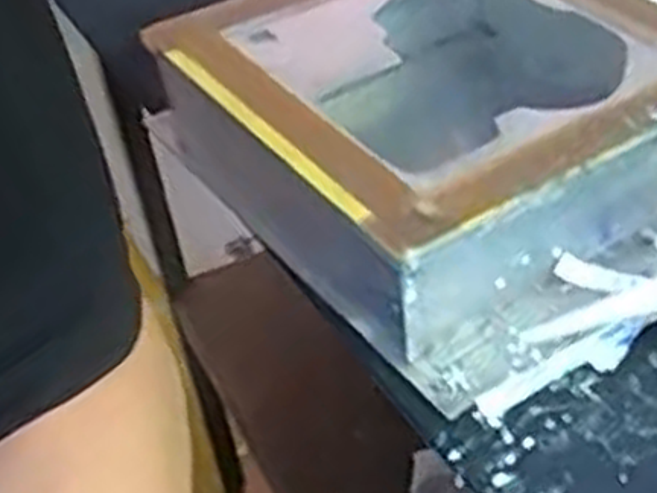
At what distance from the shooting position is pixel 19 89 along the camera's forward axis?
1.044ft

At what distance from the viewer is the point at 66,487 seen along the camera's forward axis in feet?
1.029

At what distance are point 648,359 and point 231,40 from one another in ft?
0.770

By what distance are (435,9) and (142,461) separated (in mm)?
354

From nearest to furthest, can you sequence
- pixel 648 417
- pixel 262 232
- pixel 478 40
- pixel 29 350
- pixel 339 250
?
pixel 29 350, pixel 648 417, pixel 339 250, pixel 262 232, pixel 478 40

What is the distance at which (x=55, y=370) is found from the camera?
33.2 cm

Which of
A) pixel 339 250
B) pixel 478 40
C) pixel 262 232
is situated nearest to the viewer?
pixel 339 250

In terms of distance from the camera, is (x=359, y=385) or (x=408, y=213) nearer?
(x=408, y=213)

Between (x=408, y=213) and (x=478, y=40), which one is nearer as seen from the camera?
(x=408, y=213)

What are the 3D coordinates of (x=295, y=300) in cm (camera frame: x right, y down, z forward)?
(-2.8, 4.7, 95.8)

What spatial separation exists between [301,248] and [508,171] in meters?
0.099

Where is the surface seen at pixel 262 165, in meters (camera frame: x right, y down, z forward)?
(-0.027, -0.033, 0.452)

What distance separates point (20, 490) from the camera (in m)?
0.310

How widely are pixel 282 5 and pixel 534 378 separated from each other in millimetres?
230

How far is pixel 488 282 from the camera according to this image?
42.0 cm

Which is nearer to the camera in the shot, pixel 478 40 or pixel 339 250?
pixel 339 250

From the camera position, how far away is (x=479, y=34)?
1.945 ft

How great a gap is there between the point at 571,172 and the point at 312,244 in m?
0.110

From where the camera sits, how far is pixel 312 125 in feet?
1.426

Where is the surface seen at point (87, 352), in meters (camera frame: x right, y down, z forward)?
(-0.072, 0.032, 0.339)

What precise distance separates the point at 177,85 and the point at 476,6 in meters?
0.180

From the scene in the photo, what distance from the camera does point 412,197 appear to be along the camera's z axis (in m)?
0.398

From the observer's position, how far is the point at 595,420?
38.4 cm
